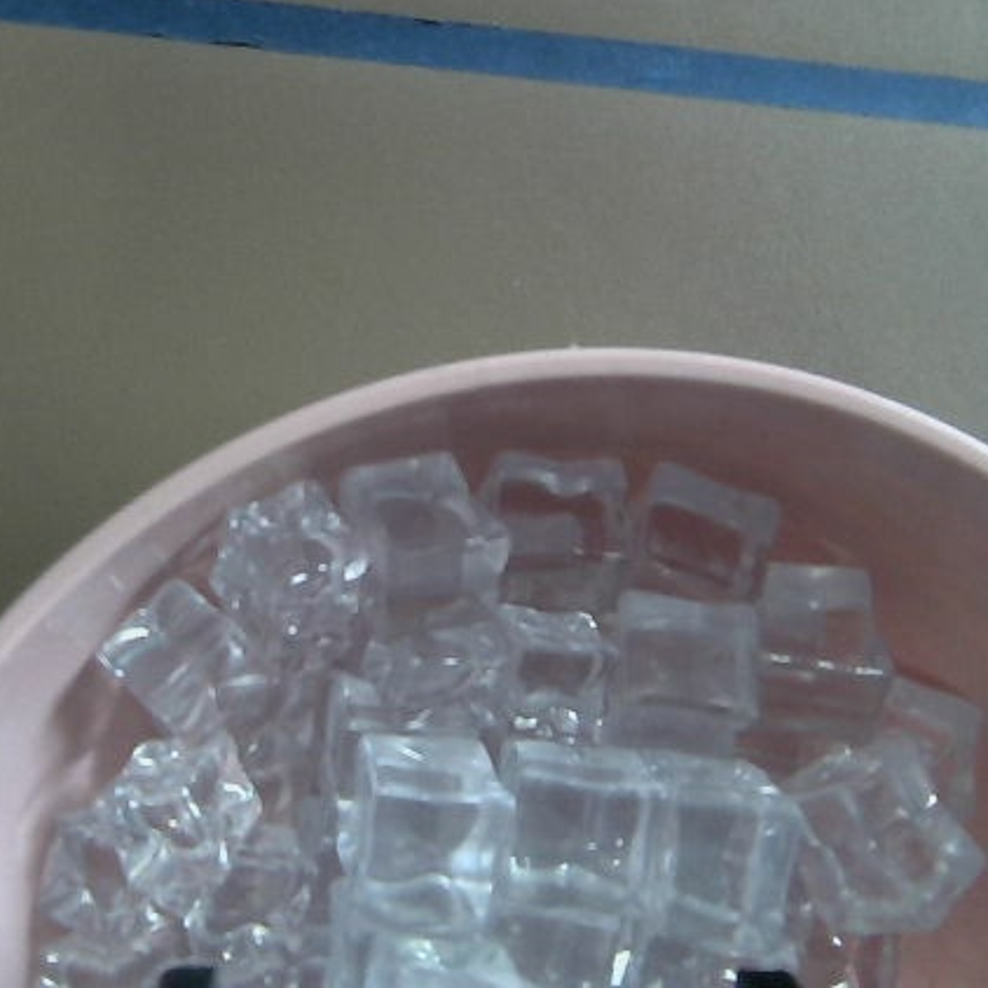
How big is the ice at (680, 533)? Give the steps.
Actual span: about 2.3 cm
Edge pixels: (634, 518), (763, 561)
Span in pixels = sqrt((763 - 634)^2 + (561 - 518)^2) = 136 px
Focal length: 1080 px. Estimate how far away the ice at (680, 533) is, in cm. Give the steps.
Depth = focal length * actual span / span in pixels = 1080 * 2.3 / 136 = 18.3 cm
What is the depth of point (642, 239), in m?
0.23
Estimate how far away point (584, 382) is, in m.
0.14
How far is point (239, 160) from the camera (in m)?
0.23
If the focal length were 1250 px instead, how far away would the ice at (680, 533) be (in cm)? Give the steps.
Depth = focal length * actual span / span in pixels = 1250 * 2.3 / 136 = 21.1 cm
